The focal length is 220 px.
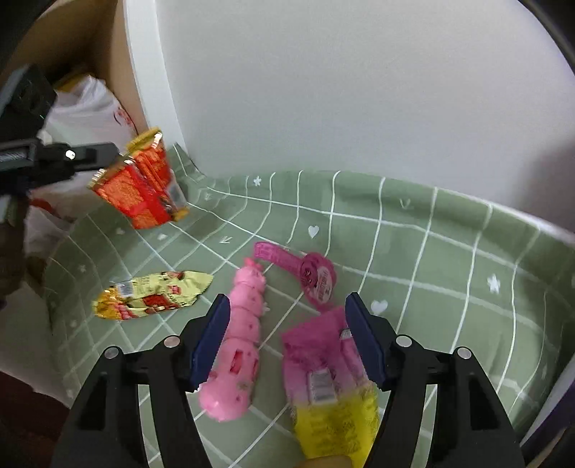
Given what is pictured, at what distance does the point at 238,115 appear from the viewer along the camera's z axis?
0.814 feet

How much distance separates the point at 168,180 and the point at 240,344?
0.139m

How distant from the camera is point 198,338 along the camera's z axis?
3.04 inches

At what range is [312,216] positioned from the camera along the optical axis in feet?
0.765

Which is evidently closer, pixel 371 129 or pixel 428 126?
pixel 428 126

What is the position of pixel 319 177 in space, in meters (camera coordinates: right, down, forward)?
(0.032, -0.065, 0.216)

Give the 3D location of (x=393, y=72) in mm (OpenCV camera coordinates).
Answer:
(84, -135, 123)

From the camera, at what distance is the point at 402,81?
0.408 feet

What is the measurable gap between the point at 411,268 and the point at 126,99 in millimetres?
503

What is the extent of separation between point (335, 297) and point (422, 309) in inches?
3.05

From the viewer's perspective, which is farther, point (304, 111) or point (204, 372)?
point (304, 111)

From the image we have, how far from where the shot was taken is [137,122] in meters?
0.294

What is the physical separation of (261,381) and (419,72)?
0.888 feet

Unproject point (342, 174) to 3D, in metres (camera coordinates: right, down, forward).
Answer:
(0.051, -0.063, 0.198)

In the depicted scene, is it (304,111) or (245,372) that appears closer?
(245,372)

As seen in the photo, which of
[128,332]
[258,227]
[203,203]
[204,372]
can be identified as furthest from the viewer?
[203,203]

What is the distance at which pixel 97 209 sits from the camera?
25.5 cm

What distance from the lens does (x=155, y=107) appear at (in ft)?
0.914

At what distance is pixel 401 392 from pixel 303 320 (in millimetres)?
136

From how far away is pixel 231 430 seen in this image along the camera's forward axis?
119 millimetres

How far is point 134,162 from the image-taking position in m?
0.127

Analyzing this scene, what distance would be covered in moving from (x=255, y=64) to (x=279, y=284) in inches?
9.35

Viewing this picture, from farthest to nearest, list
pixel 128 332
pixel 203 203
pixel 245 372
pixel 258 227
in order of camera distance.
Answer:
1. pixel 203 203
2. pixel 258 227
3. pixel 128 332
4. pixel 245 372
